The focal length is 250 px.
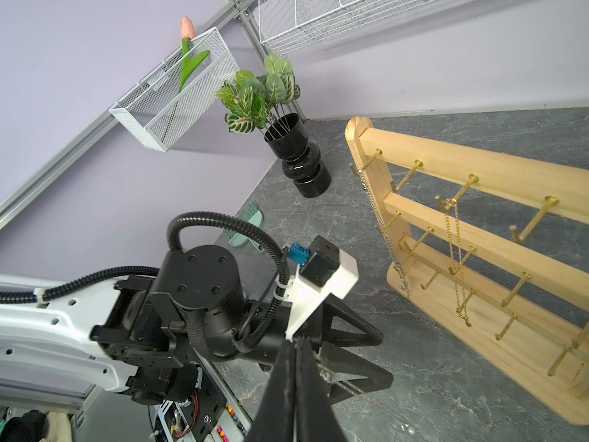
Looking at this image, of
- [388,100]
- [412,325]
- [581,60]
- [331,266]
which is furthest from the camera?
[388,100]

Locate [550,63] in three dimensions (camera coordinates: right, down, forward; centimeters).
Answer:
(45.1, -25.8, 43.1)

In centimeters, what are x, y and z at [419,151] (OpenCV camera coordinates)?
(9.5, -4.9, 18.9)

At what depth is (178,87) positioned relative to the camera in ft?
2.039

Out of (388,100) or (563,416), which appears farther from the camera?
(388,100)

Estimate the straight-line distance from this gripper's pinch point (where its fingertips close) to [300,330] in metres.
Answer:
0.146

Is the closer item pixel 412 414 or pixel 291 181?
pixel 412 414

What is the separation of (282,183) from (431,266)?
49.9 centimetres

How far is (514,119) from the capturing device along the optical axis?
47.9 centimetres

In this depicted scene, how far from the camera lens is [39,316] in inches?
8.59

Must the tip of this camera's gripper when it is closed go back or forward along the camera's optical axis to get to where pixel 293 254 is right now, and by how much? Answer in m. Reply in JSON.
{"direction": "forward", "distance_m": 0.118}

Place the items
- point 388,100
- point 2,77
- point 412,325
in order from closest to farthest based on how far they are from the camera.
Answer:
point 412,325 < point 2,77 < point 388,100

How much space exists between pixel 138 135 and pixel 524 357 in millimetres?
738

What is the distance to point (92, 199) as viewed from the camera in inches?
21.93

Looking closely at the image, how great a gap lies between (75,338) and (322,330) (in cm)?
22.3

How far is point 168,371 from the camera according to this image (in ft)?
1.380

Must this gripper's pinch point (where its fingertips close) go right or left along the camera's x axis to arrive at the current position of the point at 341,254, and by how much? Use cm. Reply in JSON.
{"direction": "right", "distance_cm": 4.2}

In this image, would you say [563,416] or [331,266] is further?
[563,416]

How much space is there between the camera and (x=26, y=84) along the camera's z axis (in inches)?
17.99

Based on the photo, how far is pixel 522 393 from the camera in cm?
28.3

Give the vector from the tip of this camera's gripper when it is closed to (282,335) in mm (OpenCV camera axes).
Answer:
(-11, 49, 132)

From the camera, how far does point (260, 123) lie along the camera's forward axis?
0.514 m

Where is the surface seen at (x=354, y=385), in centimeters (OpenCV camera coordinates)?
(5.8, 14.7, 24.3)

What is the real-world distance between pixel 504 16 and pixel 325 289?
0.552 metres

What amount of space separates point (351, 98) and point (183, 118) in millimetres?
474

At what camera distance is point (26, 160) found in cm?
47.6

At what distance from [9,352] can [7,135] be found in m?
0.433
